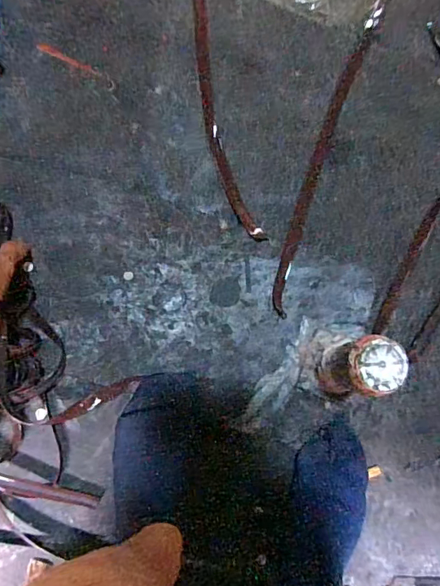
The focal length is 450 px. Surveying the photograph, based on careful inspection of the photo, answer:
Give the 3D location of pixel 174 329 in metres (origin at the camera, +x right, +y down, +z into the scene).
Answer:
(-0.056, 0.045, 0.551)

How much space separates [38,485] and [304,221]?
1.466 feet

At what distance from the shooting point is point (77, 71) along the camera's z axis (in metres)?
0.59

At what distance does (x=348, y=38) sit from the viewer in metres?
0.62

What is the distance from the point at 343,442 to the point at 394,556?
0.15m

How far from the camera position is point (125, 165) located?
580mm

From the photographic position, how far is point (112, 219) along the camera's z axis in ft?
1.85

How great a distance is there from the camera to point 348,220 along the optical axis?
583 millimetres

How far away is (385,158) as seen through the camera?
1.933ft

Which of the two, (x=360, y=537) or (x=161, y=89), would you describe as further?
(x=161, y=89)

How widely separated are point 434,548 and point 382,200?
43.4cm

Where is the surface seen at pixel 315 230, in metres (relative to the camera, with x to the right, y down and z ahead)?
(0.121, -0.080, 0.579)

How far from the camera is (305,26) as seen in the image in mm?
626

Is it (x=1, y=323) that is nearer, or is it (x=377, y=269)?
(x=1, y=323)

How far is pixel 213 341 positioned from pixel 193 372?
0.04 m

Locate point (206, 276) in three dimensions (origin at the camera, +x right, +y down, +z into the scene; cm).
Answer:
(-1.6, -2.0, 56.3)

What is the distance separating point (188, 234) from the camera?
56.9 centimetres

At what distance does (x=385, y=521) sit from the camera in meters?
0.54

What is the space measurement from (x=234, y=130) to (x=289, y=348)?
0.29 m

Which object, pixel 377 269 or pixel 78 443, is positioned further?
pixel 377 269

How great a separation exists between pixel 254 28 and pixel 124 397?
1.686 ft
